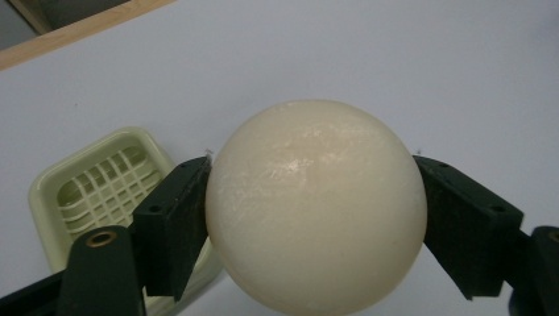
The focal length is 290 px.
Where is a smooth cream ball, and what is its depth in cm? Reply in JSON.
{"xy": [317, 204], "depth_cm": 7.2}
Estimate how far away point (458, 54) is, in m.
0.28
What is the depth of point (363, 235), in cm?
7.1
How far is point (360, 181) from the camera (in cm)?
7.4
